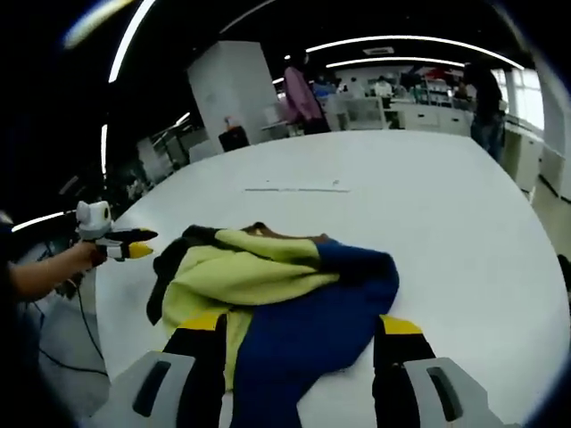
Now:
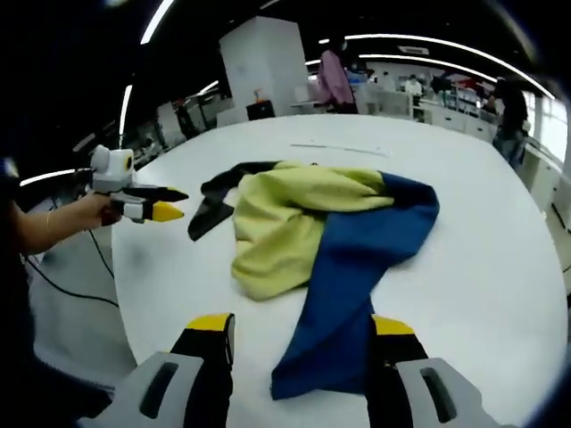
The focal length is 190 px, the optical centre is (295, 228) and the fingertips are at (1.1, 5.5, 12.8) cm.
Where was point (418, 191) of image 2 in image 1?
[370, 263]
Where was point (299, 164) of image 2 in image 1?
[236, 235]
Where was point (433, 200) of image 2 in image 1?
[390, 272]
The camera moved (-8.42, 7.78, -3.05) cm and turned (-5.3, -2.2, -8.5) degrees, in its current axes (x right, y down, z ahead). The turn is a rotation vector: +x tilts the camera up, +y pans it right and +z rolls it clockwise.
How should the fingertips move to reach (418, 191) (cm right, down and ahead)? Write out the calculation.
Same point in image 1: (370, 263)
Lens distortion: too large to triangulate
Estimated depth ≈ 20.7 cm
Right of the camera ≈ 16.2 cm
Down from the camera ≈ -4.9 cm
From the fingertips = (right, down, depth) - fingertips = (16.2, -4.9, 20.7) - (1.1, 5.5, 12.8) = (15.1, -10.4, 7.9) cm
Would the fingertips close on that exact spot? no
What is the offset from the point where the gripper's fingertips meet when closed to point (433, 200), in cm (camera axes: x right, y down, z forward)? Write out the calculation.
Same point in image 1: (390, 272)
Lens distortion: too large to triangulate
Estimated depth ≈ 19.8 cm
Right of the camera ≈ 18.0 cm
Down from the camera ≈ -3.7 cm
From the fingertips = (right, down, depth) - fingertips = (18.0, -3.7, 19.8) - (1.1, 5.5, 12.8) = (16.9, -9.2, 7.0) cm
Would the fingertips close on that exact spot? no
